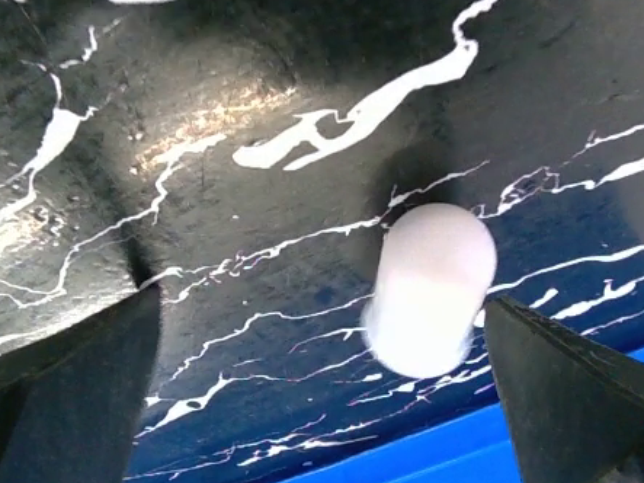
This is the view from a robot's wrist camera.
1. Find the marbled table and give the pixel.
column 35, row 92
